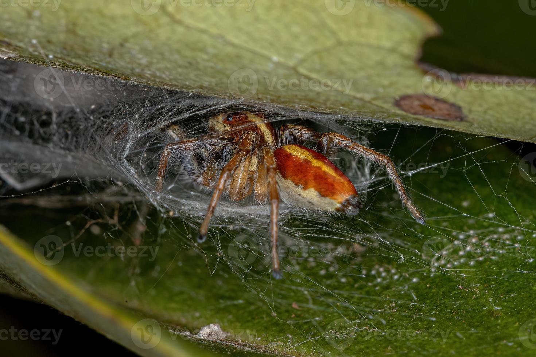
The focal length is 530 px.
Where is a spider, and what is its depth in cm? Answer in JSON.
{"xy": [273, 168], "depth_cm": 2.7}
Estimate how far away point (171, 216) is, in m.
0.030
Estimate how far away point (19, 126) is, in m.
0.035
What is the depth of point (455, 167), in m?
0.025
